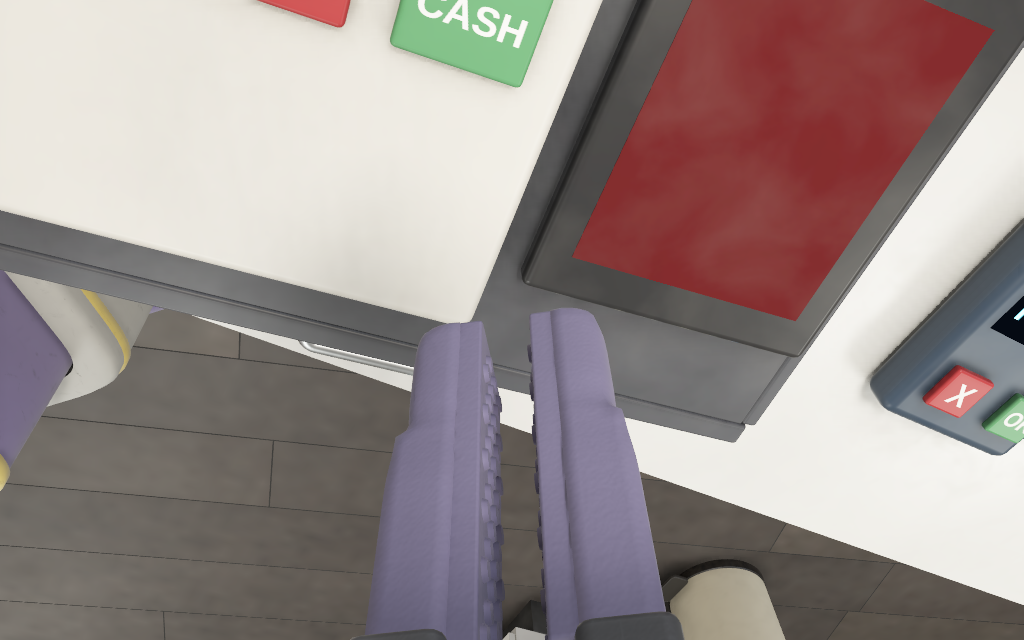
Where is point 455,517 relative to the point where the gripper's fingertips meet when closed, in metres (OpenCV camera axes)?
(-0.007, 0.018, -0.035)

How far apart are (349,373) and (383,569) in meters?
1.53

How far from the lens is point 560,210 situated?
312 mm

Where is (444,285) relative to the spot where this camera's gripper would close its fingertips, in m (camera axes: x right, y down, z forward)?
(-0.026, -0.019, 0.182)

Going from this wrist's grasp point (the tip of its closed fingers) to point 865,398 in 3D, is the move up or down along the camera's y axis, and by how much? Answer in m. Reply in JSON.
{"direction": "down", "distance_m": 0.046}

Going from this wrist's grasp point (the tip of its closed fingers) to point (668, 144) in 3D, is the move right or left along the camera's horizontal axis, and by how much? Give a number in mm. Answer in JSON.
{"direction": "right", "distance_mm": 57}

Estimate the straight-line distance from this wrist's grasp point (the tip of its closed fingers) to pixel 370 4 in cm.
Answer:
16.4

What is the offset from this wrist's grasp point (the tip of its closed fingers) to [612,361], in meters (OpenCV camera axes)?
(0.046, 0.013, 0.242)

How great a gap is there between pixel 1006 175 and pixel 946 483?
0.25 metres

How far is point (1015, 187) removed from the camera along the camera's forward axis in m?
0.45

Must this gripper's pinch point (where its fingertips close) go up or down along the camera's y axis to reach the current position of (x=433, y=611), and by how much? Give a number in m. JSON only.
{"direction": "down", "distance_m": 0.025}

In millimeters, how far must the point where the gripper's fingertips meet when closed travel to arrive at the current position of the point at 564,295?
208

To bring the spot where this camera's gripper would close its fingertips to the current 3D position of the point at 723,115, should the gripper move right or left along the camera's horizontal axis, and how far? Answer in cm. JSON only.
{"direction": "right", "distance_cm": 7.6}

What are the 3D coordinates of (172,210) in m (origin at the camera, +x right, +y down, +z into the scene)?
(-0.120, -0.039, 0.286)

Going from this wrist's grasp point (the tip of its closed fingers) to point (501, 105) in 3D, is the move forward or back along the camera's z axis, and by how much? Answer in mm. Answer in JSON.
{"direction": "forward", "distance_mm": 142}

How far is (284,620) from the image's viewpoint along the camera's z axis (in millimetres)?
2035

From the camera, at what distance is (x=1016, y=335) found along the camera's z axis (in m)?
0.47

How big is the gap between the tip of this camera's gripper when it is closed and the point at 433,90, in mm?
161

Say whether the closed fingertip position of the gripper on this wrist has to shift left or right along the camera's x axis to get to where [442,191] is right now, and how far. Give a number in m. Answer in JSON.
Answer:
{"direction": "left", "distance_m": 0.025}

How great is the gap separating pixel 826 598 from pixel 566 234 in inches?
83.89
